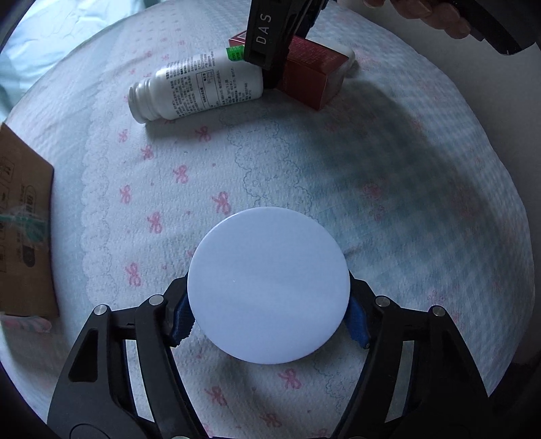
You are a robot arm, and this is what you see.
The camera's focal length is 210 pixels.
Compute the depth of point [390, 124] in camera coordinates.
That's 6.5 in.
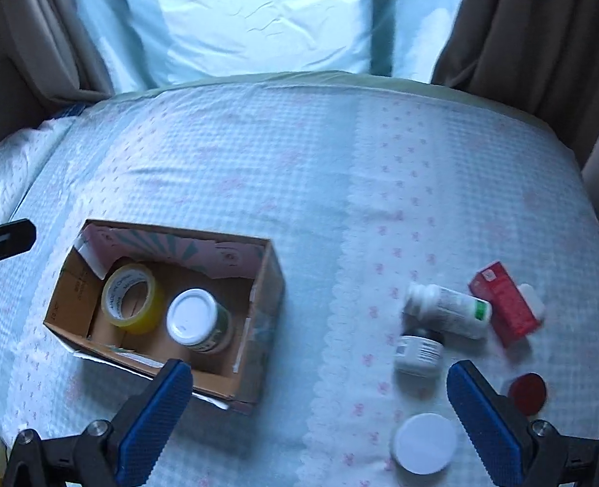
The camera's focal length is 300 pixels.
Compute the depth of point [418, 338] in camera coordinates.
That's 11.3 in.
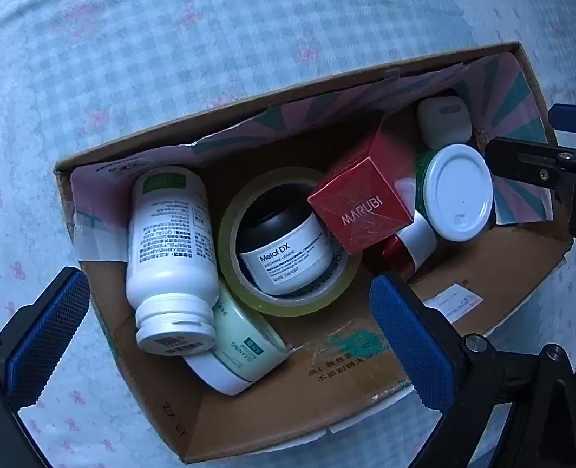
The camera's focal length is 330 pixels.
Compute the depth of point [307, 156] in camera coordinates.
That's 9.2 in.
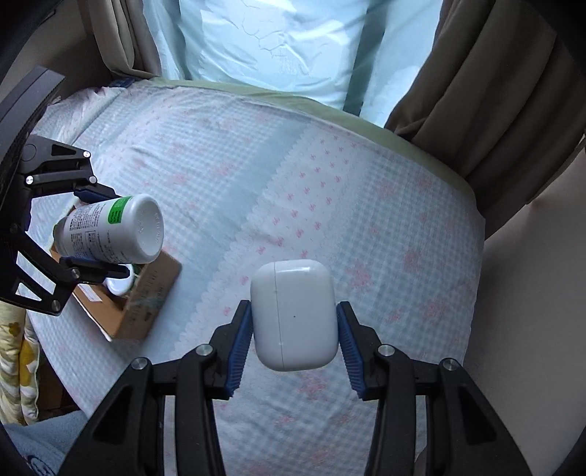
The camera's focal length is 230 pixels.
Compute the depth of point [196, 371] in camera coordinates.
That's 2.5 in.
